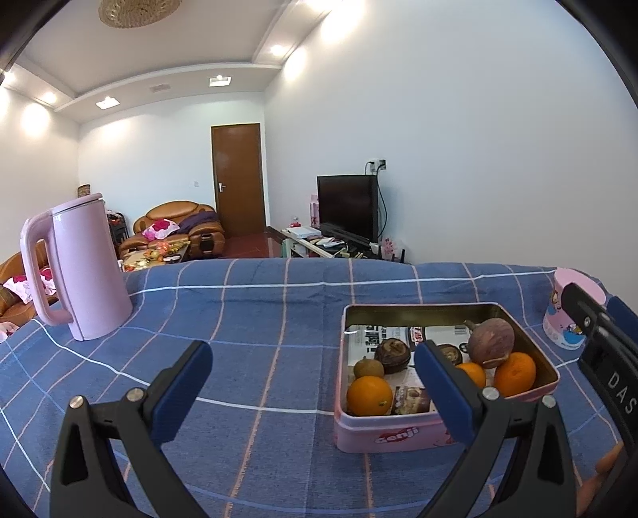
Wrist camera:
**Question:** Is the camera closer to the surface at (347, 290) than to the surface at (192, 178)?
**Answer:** yes

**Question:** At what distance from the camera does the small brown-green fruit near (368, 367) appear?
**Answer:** approximately 202 millimetres

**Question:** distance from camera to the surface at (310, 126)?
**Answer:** approximately 2330 millimetres

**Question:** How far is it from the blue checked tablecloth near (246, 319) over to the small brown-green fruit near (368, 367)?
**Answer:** approximately 178 millimetres

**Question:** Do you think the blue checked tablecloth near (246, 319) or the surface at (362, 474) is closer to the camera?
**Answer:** the surface at (362, 474)

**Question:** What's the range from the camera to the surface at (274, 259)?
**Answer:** approximately 364 millimetres

